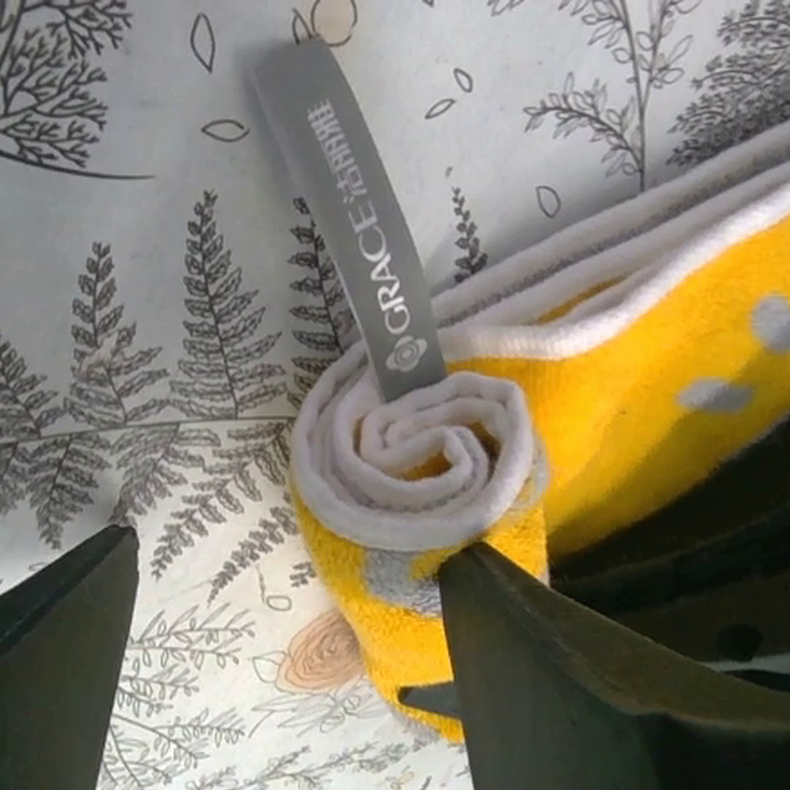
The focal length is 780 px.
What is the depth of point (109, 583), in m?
0.13
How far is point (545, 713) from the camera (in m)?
0.09
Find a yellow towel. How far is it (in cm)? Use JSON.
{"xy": [660, 329], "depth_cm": 15.2}
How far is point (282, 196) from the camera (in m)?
0.12
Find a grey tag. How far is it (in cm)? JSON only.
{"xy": [326, 143], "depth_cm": 11.0}
